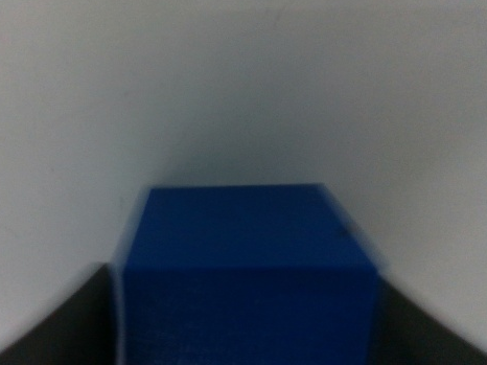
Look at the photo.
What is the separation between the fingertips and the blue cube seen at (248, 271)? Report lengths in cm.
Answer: 3.0 cm
